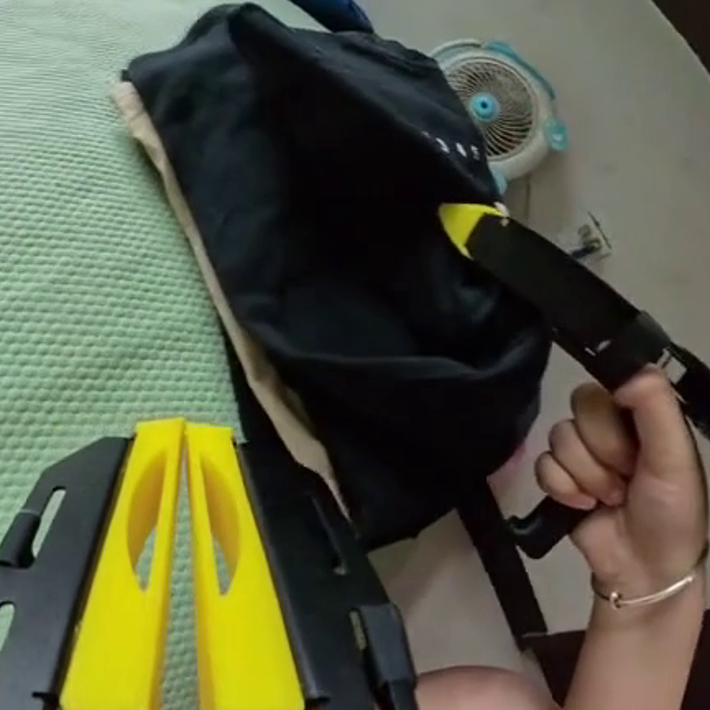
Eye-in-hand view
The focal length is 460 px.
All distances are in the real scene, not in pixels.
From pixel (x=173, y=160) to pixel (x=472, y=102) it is 104 centimeters.
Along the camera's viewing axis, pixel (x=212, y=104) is 36 centimeters out.
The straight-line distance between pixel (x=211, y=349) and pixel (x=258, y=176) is 15 centimeters.
